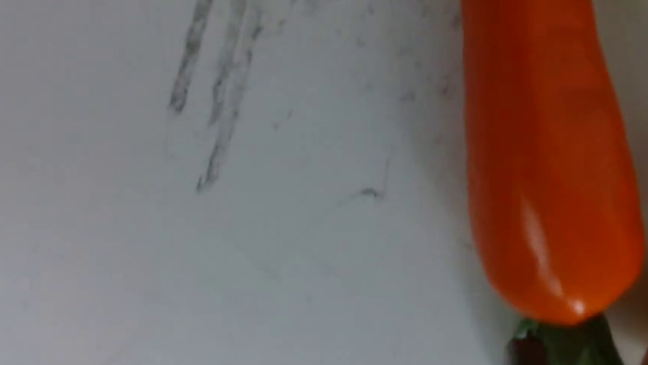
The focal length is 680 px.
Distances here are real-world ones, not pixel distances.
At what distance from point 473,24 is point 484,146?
2.9cm

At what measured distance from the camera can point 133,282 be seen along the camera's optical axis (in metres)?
0.207

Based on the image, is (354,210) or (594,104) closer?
(594,104)

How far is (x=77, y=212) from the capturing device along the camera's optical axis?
206 mm

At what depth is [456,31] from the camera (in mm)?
192

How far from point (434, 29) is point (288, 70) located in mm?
42

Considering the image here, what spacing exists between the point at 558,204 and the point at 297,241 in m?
0.082

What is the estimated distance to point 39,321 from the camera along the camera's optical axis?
0.210 meters

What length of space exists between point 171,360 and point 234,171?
0.060m

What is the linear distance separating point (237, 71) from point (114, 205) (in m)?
0.053

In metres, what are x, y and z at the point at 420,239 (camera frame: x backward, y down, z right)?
(-0.200, 0.017, 0.028)

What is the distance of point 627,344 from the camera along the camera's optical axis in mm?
200

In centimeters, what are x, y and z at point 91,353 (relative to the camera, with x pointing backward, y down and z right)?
(-21.1, 5.1, -6.9)

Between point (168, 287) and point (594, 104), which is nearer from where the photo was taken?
point (594, 104)

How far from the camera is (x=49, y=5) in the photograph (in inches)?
7.84

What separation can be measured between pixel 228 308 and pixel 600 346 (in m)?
0.106

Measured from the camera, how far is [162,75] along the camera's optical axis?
0.199 metres

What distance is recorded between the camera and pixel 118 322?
8.23 inches

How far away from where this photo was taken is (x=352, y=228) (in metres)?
0.201

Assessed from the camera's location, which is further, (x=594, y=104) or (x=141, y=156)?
(x=141, y=156)

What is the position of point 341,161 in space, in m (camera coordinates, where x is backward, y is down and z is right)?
(-0.199, -0.006, 0.005)
